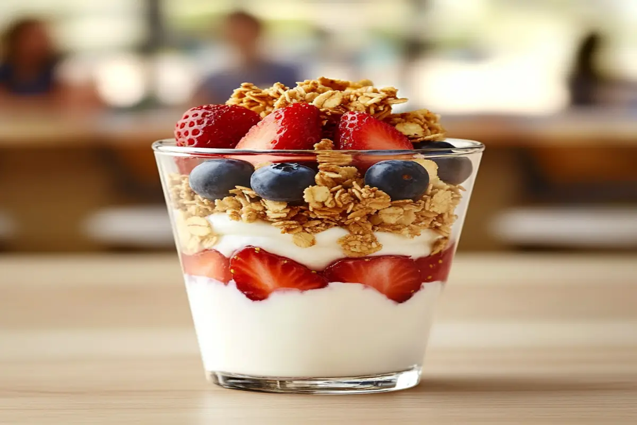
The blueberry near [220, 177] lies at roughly 343 mm from the camera.
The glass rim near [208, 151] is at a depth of 346 mm.
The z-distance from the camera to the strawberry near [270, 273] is 351 mm.
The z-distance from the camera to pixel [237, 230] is 351 mm.
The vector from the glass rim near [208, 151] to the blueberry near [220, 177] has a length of 8 mm.
